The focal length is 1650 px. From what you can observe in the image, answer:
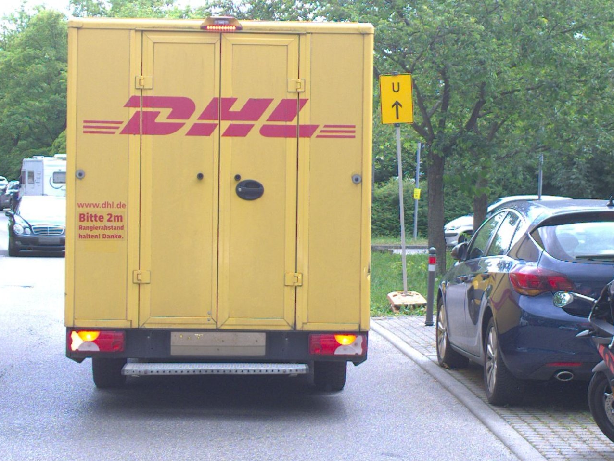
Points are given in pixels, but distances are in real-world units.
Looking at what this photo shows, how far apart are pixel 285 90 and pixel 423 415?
2468 millimetres

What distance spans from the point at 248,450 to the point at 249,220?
1.69 meters

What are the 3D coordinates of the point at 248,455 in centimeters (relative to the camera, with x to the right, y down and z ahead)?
(-35, 132, 970)

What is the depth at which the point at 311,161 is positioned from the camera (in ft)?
35.6

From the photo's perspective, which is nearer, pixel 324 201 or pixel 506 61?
pixel 324 201

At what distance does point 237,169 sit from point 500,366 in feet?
8.44

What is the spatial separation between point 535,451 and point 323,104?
272 centimetres

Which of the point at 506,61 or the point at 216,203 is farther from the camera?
the point at 506,61

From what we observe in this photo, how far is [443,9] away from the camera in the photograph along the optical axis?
23.2 m

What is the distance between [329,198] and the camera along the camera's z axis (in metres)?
10.9

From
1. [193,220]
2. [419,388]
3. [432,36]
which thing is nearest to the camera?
[193,220]

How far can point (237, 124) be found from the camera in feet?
35.8

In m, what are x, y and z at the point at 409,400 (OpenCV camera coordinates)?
(0.77, 1.27, 12.49)

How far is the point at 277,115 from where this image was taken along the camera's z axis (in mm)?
10927

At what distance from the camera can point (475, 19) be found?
78.3 feet

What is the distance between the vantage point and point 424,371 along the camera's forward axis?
14.5m

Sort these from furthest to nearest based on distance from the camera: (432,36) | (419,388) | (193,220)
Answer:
(432,36), (419,388), (193,220)

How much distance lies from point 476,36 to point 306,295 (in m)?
12.5

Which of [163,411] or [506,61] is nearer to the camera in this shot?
[163,411]

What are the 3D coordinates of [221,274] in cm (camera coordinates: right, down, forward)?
(-57, 29, 1095)

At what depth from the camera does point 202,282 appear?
35.8 ft

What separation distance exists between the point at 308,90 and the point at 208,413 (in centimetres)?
233

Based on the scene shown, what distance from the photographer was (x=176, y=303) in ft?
35.9
